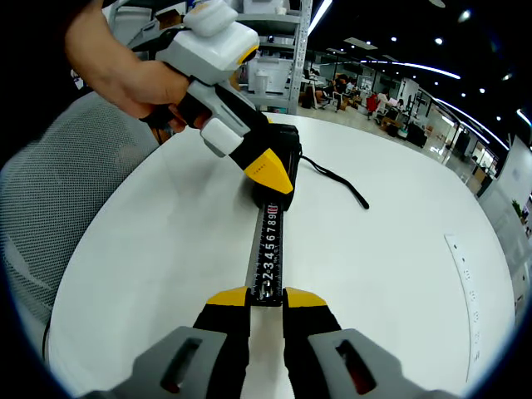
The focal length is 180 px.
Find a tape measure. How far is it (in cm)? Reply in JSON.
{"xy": [267, 288], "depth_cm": 11.9}
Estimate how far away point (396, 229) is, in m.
0.206
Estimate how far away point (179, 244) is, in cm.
16.3
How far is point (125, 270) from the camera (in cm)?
12.8
